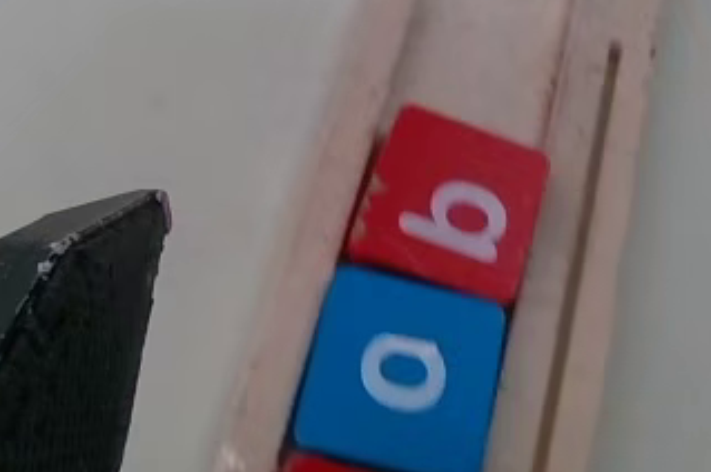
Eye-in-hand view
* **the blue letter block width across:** 31 millimeters
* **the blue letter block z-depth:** 143 millimeters
